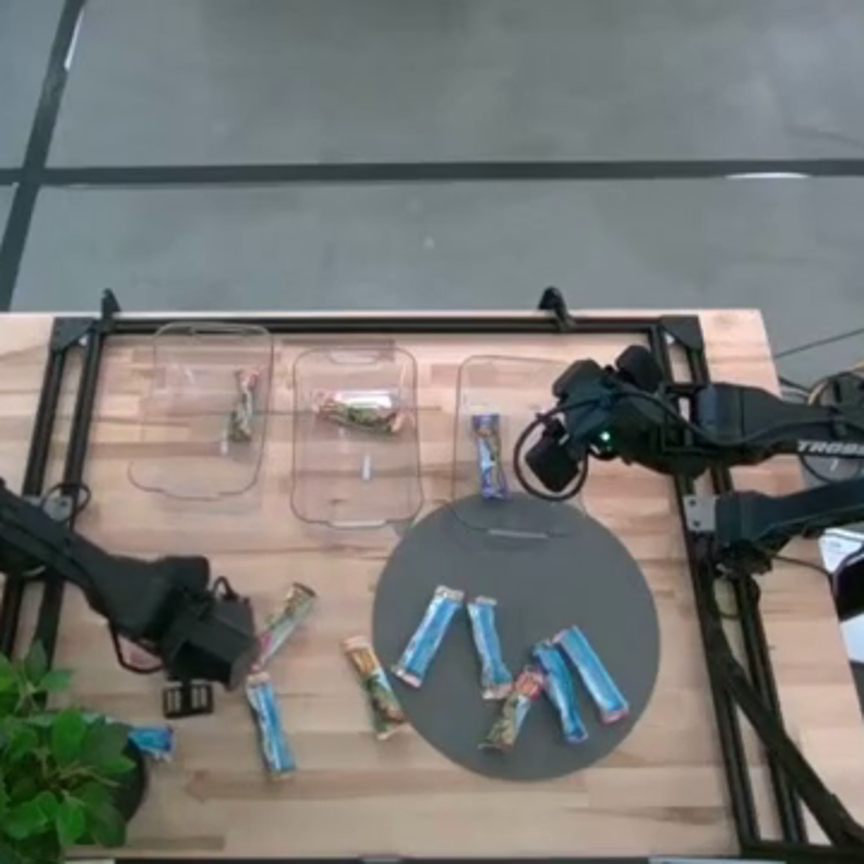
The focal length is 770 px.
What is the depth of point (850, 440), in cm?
67.6
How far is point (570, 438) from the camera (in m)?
0.863
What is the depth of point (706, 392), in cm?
71.7
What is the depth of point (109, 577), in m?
0.708
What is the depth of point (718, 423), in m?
0.697
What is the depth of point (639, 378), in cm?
85.3
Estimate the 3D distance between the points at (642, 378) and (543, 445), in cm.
13.5
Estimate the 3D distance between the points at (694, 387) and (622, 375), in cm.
13.0
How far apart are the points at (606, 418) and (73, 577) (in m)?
0.512
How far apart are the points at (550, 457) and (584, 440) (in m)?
0.049
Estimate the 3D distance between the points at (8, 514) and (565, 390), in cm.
55.3
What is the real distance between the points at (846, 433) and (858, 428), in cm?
1.2
